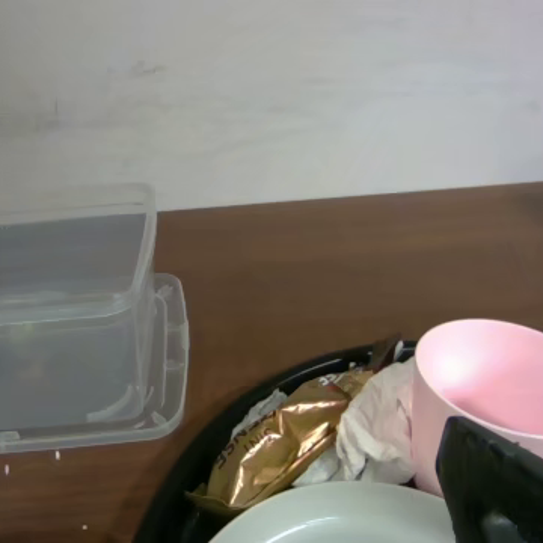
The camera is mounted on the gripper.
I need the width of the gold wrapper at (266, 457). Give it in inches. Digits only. 1.3
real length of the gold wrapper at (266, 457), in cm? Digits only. 10.9
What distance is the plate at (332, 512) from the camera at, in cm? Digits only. 23.8
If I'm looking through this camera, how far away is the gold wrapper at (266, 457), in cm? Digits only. 24.6
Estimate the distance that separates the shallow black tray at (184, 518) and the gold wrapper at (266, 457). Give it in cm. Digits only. 5.4
